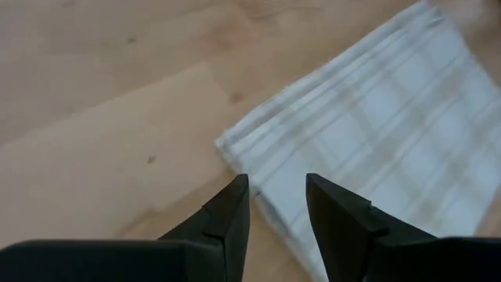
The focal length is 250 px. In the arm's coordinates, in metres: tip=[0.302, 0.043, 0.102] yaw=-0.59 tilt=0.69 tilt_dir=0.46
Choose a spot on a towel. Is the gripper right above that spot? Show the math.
Towel: pixel (383, 124)
Going straight down, the gripper lands at: (213, 196)
Gap right in the picture ≈ 0.197 m
Gap up in the picture ≈ 0.085 m
Picture right, in the arm's axes = (cos(yaw), sin(yaw)) = (cos(-0.59), sin(-0.59)) = (0.831, -0.556)
Picture up, in the arm's axes = (-sin(yaw), cos(yaw)) = (0.556, 0.831)
Move = gap right × picture right + gap up × picture up = 0.197 × (0.831, -0.556) + 0.085 × (0.556, 0.831) = (0.211, -0.039) m
Target = tip + move = (0.302, 0.043) + (0.211, -0.039) = (0.513, 0.004) m
Length of the move = √(0.211² + (-0.039)²) = 0.215 m
Lined up (within 0.02 m)? 0.215 ≥ 0.02, so no
